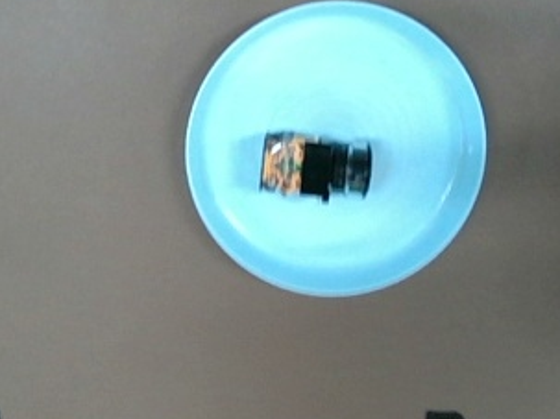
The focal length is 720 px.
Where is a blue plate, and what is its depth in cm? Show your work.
Location: (344, 71)
Endpoints: (185, 148), (485, 148)
Apparent size = 485 − 185 = 300 px
True size ≈ 18.7 cm
Distance = focal length × true size / apparent size = 720 × 18.7 / 300 = 44.9 cm
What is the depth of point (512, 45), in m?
0.45
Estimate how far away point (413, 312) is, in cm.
49.0
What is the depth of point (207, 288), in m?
0.49
